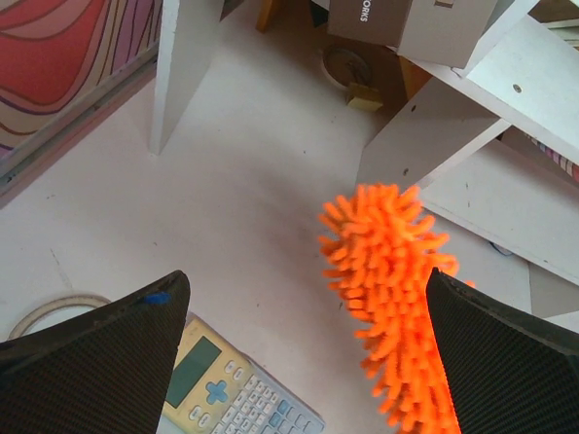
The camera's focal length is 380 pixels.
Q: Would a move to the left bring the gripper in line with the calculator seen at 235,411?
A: yes
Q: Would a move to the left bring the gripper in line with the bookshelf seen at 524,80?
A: no
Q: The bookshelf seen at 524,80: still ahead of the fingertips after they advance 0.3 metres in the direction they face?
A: no
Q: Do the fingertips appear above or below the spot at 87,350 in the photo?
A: above
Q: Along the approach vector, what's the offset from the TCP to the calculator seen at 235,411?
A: roughly 12 millimetres
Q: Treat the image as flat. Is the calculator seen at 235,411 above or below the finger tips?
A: below
